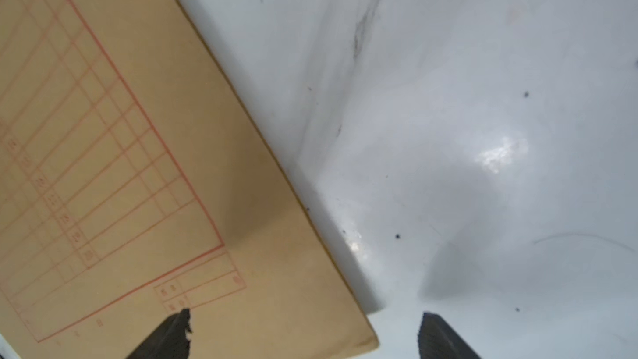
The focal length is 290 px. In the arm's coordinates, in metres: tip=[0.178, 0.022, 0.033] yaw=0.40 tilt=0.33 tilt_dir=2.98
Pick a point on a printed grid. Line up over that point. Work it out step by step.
Printed grid: at (101, 127)
Spot straight below the gripper: (322, 285)
Offset right in the picture ≈ -0.096 m
Offset up in the picture ≈ 0.053 m
Picture right, in the arm's axes = (cos(yaw), sin(yaw)) = (cos(0.40), sin(0.40)) = (0.921, 0.389)
Picture up, in the arm's axes = (-sin(yaw), cos(yaw)) = (-0.389, 0.921)
Move = offset right × picture right + offset up × picture up = -0.096 × (0.921, 0.389) + 0.053 × (-0.389, 0.921) = (-0.109, 0.011) m
Target = tip + move = (0.178, 0.022) + (-0.109, 0.011) = (0.069, 0.033) m
Distance to move = √((-0.109)² + 0.011²) = 0.110 m
Lined up already (within 0.02 m)? 0.110 ≥ 0.02, so no
